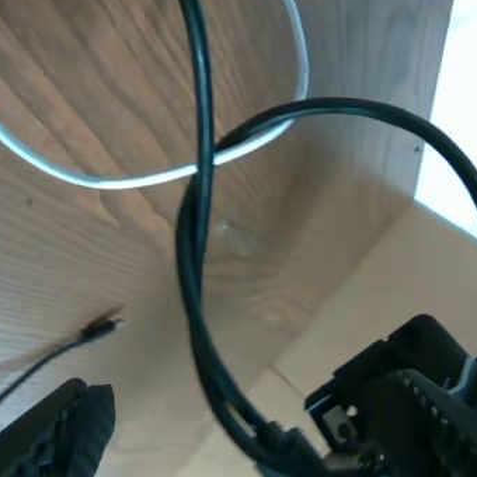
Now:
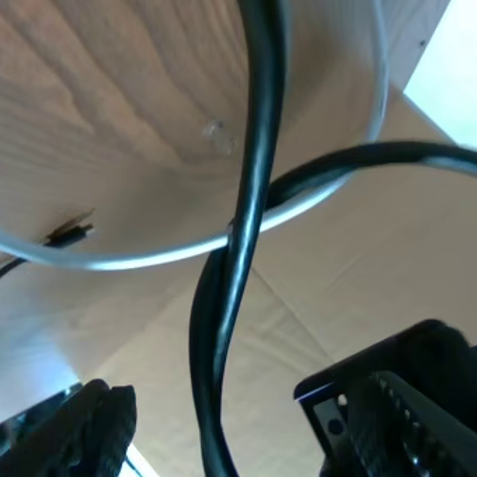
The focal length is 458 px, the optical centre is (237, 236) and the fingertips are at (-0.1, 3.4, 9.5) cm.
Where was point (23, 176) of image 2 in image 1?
[60, 264]
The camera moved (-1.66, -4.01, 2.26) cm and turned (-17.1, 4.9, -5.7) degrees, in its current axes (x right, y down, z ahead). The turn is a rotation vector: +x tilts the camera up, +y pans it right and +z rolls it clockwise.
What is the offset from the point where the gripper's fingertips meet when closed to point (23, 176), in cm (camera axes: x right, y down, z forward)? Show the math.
Match in image 1: (60, 264)
Lens distortion: small
Corrected for the turn = (60, 264) rotated by (17.1, -4.9, 5.7) degrees = (11, 102)
Disparity in y = 102 − 176 = -74 px
Pixels from centre = 102 − 236 = -134 px
Depth = (focal length × move down − pixels from centre × move ahead) ÷ disparity = (458 × (-4.01) − (-134) × 2.26) ÷ (-74) = (-1836.58 − (-302.84)) ÷ (-74) = -1533.74 ÷ (-74) = 20.7 cm
Right of the camera = (x − centre x) × depth ÷ focal length = (23 − 237) × 20.7 ÷ 458 = -9.7 cm
Down from the camera = (y − centre y) × depth ÷ focal length = (176 − 236) × 20.7 ÷ 458 = -2.7 cm
From the fingertips = (right, down, depth) − fingertips = (-9.7, -2.7, 20.7) − (-0.1, 3.4, 9.5) = (-9.6, -6.1, 11.2) cm
Would the fingertips close on that exact spot? no
